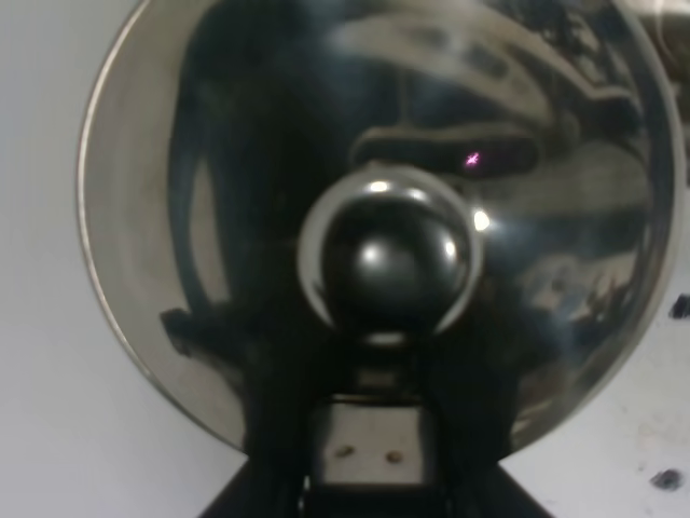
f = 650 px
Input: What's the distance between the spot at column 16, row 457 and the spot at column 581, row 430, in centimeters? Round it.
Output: ~25 cm.
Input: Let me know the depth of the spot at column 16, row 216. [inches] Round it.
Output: ~11 in.
